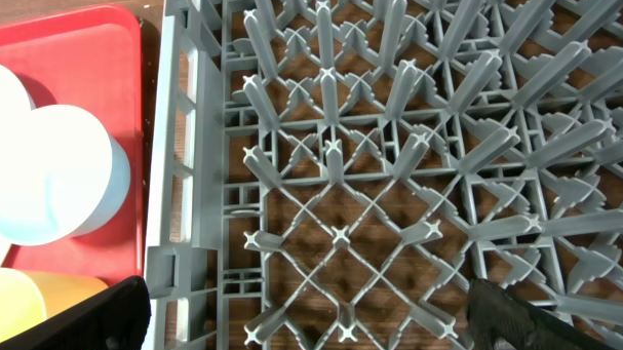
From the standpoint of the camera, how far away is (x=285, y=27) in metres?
0.330

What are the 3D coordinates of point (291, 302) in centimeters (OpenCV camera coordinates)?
(-1.5, 10.0, 26.3)

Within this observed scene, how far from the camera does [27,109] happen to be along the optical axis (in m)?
0.326

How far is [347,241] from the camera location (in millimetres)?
264

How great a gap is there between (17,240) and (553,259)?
0.411m

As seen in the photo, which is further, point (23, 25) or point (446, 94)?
point (23, 25)

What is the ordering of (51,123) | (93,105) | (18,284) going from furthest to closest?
1. (93,105)
2. (51,123)
3. (18,284)

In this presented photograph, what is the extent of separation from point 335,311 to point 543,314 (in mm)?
205

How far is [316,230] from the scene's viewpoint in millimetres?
276

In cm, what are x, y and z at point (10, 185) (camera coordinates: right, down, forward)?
(-26.4, 0.9, 28.6)

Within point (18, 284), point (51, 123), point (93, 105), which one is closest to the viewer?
point (18, 284)

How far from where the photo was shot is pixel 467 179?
0.266 m

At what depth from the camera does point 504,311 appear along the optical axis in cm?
7.8

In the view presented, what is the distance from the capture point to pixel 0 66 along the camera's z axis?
330mm

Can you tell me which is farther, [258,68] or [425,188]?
[258,68]

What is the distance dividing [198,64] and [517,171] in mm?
272

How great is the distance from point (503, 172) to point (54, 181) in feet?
1.327

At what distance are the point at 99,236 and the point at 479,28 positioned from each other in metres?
0.394

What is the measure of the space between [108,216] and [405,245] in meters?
0.254

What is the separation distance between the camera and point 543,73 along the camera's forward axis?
23.4cm

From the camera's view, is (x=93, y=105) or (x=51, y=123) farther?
(x=93, y=105)

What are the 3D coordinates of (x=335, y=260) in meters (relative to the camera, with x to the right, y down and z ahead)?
(0.019, 0.068, 0.268)

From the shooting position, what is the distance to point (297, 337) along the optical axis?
0.244 meters
